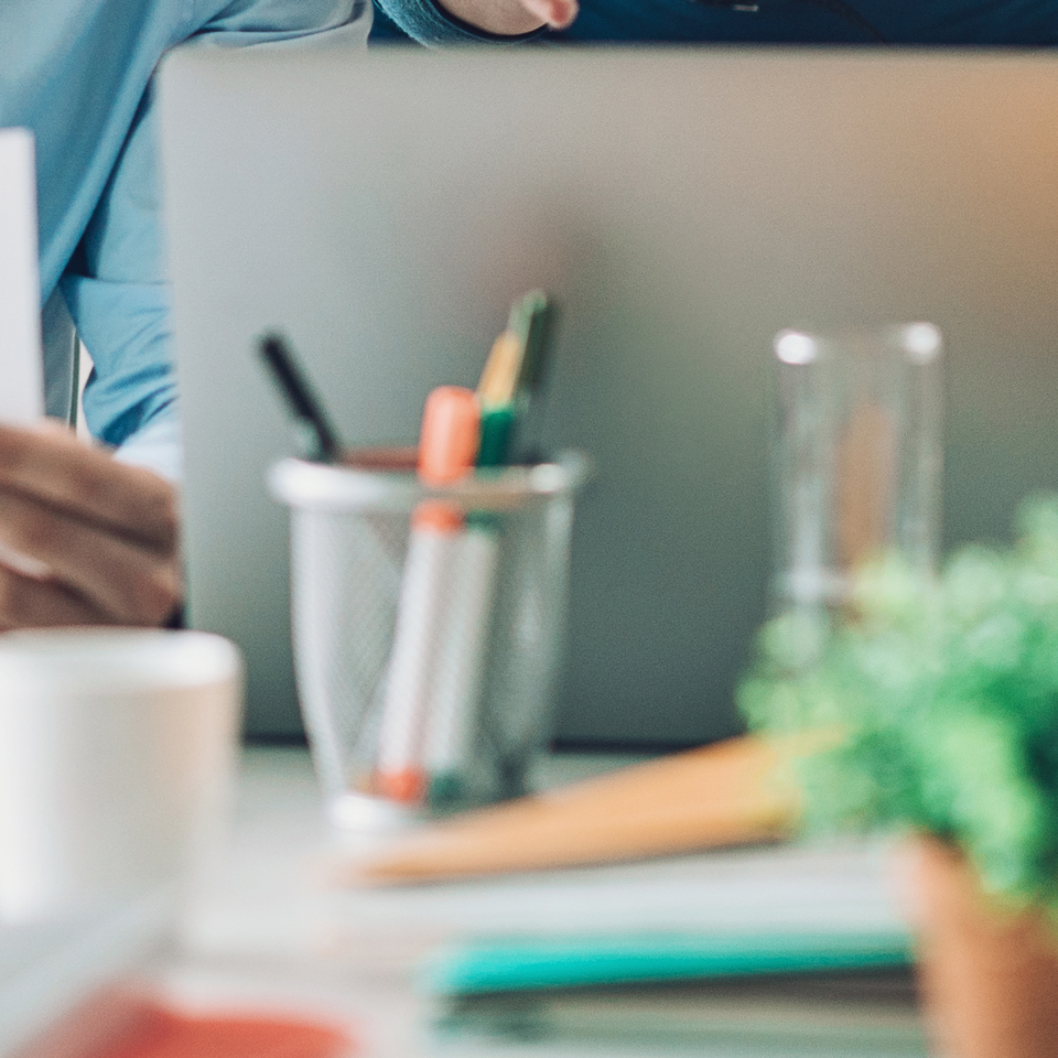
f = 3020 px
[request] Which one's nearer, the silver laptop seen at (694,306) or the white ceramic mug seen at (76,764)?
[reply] The white ceramic mug
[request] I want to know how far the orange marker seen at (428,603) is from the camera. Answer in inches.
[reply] 36.1 in
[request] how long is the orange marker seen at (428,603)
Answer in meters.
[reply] 0.129 m
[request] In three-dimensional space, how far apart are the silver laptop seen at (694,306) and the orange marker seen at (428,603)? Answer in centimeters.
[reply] 18.1 cm
